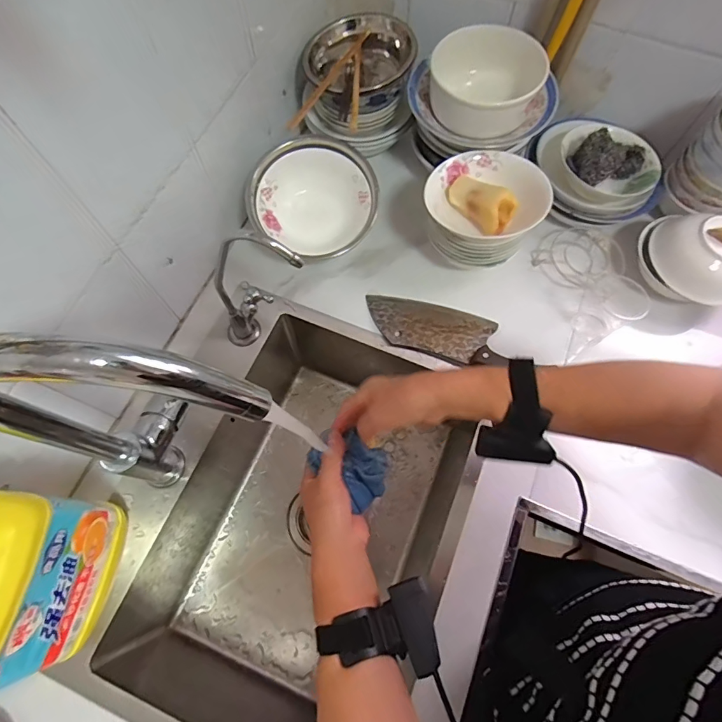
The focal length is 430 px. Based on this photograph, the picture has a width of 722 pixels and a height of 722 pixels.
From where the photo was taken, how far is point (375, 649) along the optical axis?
34.2 cm

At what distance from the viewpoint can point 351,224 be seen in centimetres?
60.8

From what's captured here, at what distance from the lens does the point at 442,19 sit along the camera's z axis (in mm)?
657

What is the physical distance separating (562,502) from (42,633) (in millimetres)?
545

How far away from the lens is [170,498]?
515mm

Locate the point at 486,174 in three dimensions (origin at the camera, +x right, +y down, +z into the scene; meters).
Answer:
(0.170, -0.253, 0.583)

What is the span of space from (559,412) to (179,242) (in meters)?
0.47

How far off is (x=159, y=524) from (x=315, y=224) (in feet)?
1.44

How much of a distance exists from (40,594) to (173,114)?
1.544 ft

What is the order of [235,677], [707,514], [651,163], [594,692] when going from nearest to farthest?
[594,692]
[707,514]
[235,677]
[651,163]

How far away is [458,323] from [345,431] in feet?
0.76

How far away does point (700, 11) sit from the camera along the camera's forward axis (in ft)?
1.80

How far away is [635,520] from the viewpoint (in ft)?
1.69

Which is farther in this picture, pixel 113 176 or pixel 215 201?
pixel 215 201

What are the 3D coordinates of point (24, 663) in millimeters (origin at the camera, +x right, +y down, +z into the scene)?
(-282, 254, 361)

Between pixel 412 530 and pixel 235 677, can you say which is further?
pixel 412 530

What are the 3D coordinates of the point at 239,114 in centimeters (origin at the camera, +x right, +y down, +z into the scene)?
(-15.7, -31.8, 55.5)

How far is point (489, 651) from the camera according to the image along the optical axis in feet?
1.46

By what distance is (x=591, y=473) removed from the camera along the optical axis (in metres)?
0.53

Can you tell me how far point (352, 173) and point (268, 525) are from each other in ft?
1.82

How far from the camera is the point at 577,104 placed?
69.5 centimetres

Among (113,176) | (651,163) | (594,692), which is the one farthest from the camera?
(651,163)
